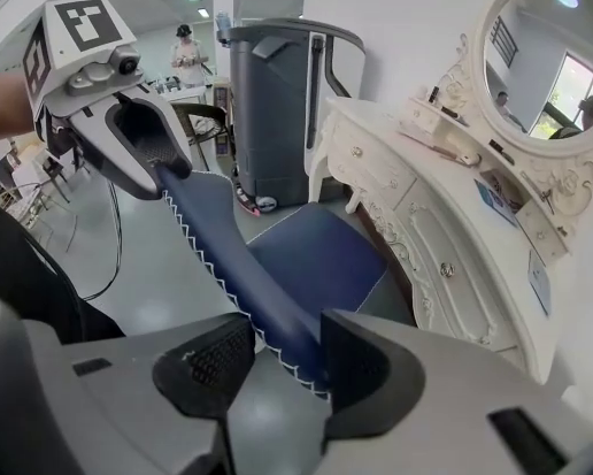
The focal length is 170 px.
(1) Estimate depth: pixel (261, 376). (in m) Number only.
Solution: 0.678
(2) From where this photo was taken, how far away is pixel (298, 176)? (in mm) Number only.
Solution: 1029
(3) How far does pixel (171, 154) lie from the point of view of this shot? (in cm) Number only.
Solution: 14.0
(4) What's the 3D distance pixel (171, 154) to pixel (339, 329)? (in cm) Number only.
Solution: 20.4
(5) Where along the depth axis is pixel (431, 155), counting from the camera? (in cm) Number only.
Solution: 36.2
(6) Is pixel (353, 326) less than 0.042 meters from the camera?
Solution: No
